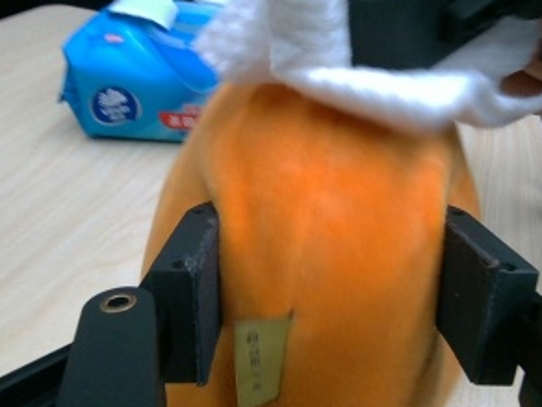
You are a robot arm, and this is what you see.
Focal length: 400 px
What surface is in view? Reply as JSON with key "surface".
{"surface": "light wood-grain tabletop"}
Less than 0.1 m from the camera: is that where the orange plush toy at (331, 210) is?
yes
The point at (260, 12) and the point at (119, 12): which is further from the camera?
The point at (119, 12) lies farther out.
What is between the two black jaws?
A soft orange plush object is between the two black jaws.
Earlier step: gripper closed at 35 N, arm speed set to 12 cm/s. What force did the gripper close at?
The gripper closed at 35 N.
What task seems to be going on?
The gripper seems to be holding a soft orange item while a white cloth is placed on it or wiped over it.
